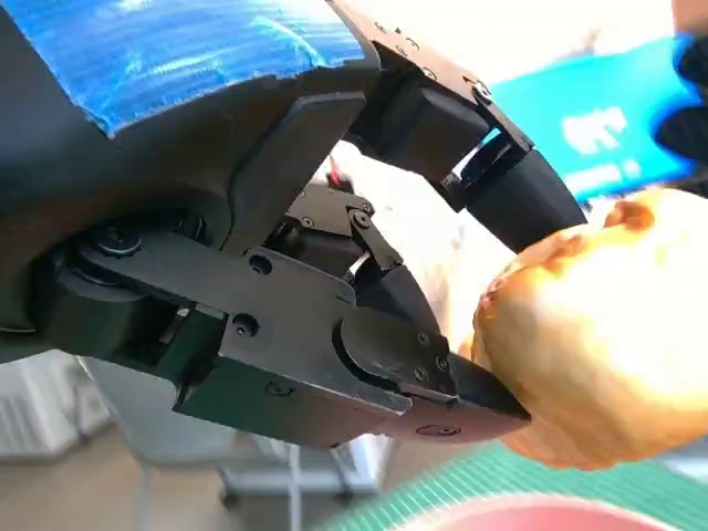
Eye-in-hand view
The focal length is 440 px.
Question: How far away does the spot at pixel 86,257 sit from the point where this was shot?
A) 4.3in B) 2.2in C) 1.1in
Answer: B

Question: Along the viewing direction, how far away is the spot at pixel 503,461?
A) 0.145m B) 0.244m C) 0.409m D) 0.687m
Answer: C

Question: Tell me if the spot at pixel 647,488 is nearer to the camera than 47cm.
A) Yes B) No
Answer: A

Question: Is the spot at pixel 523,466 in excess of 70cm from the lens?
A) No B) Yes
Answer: A

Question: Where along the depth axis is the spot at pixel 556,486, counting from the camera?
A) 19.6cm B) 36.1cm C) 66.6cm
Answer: B

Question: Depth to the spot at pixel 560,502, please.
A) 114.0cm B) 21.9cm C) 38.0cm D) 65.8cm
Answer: B

